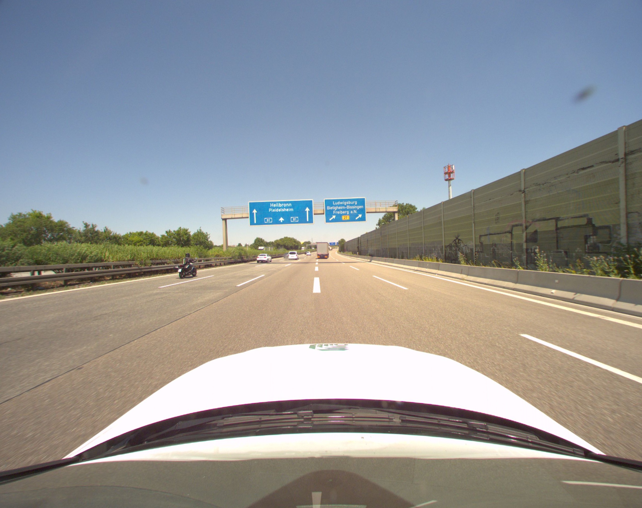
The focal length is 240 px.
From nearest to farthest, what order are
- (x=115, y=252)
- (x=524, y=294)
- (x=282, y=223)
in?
(x=524, y=294) < (x=115, y=252) < (x=282, y=223)

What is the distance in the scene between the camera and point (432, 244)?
22.1m

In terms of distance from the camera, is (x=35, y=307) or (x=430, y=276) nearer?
(x=35, y=307)

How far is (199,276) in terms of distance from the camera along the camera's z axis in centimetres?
1609

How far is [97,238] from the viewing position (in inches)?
1473

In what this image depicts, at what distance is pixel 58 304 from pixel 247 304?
5.86 m

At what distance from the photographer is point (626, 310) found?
5972 mm

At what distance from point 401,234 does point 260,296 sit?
81.6 ft

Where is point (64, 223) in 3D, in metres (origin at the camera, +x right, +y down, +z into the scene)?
(-34.42, -3.82, 31.71)

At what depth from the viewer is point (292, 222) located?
3432 cm

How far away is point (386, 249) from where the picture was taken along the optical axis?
37.0 metres

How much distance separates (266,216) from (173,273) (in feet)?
69.8

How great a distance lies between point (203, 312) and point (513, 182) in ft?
49.8

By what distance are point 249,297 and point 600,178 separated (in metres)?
12.9

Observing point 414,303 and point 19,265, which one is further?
point 19,265

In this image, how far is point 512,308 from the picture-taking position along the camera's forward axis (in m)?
6.43

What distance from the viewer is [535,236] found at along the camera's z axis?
36.7 ft

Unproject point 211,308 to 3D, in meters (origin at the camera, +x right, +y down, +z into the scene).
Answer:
(-3.20, 1.55, 6.77)

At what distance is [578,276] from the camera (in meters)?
7.39

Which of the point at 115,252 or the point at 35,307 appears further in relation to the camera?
the point at 115,252

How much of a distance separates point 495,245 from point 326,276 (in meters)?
10.1

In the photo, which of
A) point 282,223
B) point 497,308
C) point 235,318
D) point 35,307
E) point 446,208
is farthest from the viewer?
point 282,223

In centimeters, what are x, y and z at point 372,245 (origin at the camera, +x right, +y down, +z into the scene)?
(917, -137, 4712)
